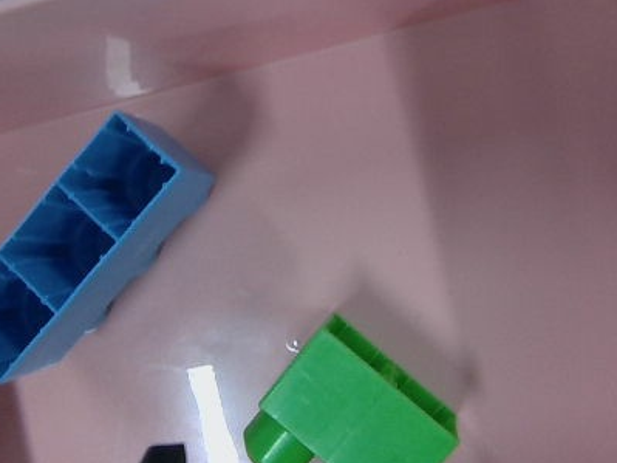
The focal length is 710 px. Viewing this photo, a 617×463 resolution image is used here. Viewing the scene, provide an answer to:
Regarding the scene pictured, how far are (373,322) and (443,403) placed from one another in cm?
4.3

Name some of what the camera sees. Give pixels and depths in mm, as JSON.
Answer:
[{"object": "green block", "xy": [357, 428], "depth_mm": 264}, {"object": "blue block", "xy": [78, 245], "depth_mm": 288}]

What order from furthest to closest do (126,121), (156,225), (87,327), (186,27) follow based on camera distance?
(87,327)
(156,225)
(126,121)
(186,27)

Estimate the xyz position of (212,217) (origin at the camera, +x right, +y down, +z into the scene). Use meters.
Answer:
(-0.040, -0.006, 0.305)

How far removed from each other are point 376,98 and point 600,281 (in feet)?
0.383

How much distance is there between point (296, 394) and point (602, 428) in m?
0.125

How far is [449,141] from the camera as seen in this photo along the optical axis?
28.8 centimetres

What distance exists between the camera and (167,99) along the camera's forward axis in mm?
306

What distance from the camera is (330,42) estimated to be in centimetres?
28.7

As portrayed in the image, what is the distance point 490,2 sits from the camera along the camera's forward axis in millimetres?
278

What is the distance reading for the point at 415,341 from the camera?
0.294m

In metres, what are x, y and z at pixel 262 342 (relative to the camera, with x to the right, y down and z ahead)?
(-0.019, 0.046, 0.304)

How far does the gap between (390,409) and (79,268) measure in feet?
0.429

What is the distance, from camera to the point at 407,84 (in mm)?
290

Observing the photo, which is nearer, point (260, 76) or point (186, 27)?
point (186, 27)

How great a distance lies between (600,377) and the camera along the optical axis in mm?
283

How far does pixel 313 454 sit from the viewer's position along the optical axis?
280 mm

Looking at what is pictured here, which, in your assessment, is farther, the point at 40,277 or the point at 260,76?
the point at 260,76
